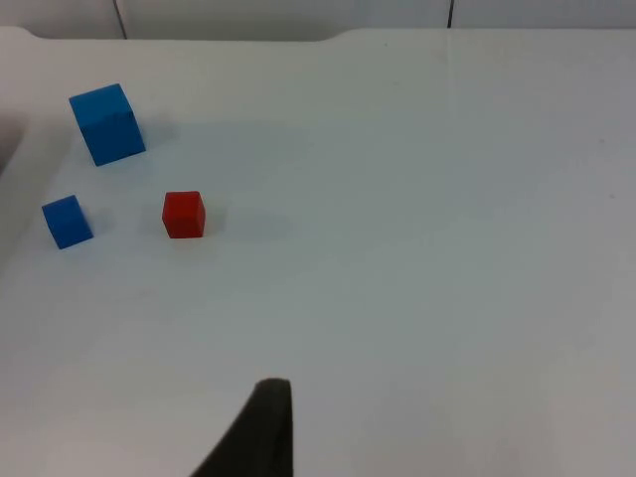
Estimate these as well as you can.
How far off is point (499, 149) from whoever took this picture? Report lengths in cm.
~58.3 centimeters
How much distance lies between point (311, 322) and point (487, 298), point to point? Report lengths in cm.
~13.7 centimeters
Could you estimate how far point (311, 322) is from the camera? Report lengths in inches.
~18.2 inches
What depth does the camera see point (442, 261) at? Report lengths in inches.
~19.5 inches
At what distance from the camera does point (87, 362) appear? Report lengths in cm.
~44.7 centimeters
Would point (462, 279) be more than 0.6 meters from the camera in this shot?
no
